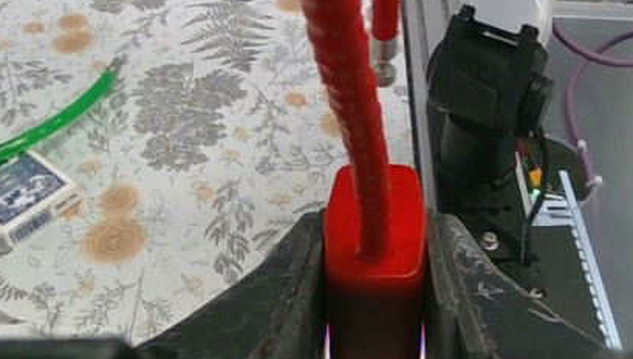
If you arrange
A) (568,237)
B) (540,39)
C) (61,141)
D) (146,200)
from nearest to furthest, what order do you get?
(540,39)
(568,237)
(146,200)
(61,141)

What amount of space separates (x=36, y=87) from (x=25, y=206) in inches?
6.92

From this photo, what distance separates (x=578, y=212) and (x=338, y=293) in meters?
0.471

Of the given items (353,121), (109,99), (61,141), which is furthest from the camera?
(109,99)

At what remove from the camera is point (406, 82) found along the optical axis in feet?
2.160

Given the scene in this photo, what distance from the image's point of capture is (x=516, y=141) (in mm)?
514

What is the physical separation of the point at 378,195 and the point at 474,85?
37.3 cm

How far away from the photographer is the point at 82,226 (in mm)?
540

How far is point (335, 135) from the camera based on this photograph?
1.991ft

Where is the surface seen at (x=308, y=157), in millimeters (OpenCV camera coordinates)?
(-5, -20, 588)

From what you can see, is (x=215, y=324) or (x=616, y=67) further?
(x=616, y=67)

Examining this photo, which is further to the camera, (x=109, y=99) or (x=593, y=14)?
(x=593, y=14)

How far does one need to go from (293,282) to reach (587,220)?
0.483m

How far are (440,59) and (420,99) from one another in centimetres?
17.7

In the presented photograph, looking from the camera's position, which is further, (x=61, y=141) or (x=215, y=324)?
(x=61, y=141)

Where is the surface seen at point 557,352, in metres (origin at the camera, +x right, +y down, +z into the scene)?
(0.027, 0.019, 0.072)

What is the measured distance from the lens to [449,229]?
4.95 inches

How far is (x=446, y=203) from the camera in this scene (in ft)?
1.737

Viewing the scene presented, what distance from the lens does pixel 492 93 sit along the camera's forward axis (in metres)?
0.447

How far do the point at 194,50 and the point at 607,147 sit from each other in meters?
0.423

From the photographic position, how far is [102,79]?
2.117ft

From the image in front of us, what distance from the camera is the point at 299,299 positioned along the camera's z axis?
9.6cm

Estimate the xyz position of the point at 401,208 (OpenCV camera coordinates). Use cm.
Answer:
(1.6, 0.5, 12.3)
